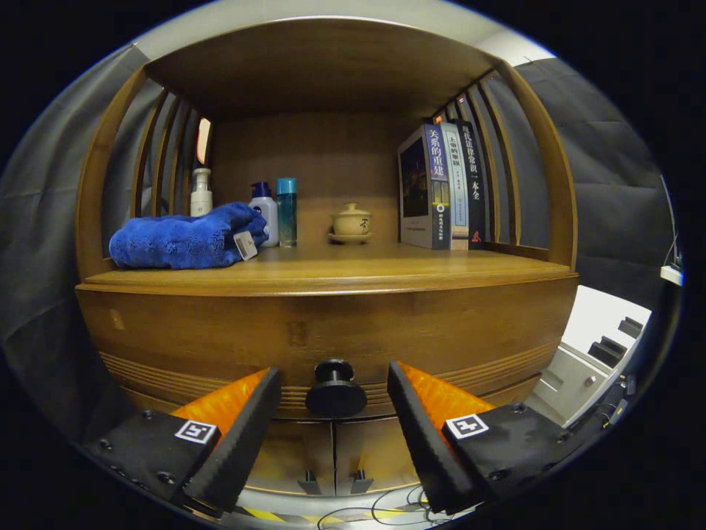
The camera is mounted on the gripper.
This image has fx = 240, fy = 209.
Looking at this photo, what's the depth of the saucer (inches)? Just the number. If something is missing from the image, reply "null".
18.4
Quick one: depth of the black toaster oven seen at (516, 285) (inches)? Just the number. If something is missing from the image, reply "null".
null
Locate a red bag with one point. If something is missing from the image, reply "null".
null
Would you say the point at (143, 170) or the wooden cabinet seen at (326, 324) is farther from the camera? If something is missing from the image, reply "null".
point at (143, 170)
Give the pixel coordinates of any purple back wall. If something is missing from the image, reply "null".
null
Locate a pale pump bottle with one point. If something is missing from the image, reply "null".
(201, 193)
Camera distance of the slim teal-capped bottle (inches)? Just the number. If something is missing from the image, reply "null".
17.7
